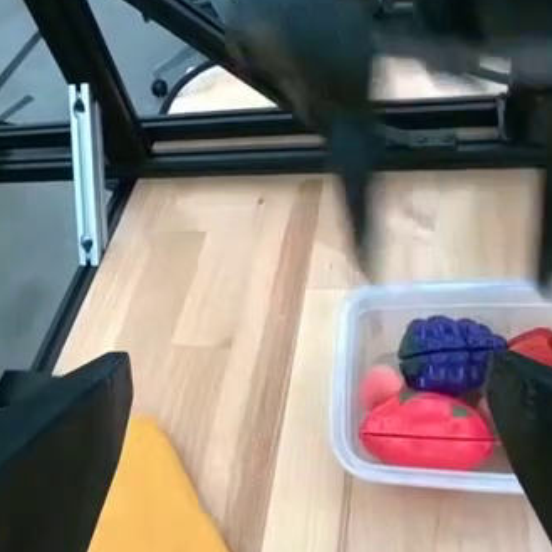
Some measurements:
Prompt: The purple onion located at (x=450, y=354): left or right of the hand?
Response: For the purple onion located at (x=450, y=354), it's right.

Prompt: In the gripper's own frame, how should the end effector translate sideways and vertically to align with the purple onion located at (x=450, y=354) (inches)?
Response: Move the gripper 3.9 in right and 3.6 in down.

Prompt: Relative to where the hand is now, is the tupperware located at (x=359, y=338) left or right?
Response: Easy: right.

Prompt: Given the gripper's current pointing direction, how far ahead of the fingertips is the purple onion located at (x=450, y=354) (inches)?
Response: The purple onion located at (x=450, y=354): 6.9 in.

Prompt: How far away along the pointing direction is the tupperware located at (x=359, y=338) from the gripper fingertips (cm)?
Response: The tupperware located at (x=359, y=338) is 20.6 cm ahead.

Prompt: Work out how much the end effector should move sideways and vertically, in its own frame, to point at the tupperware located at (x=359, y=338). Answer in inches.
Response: To center the tupperware located at (x=359, y=338) on the tool axis, the gripper moves 2.1 in right and 3.7 in down.

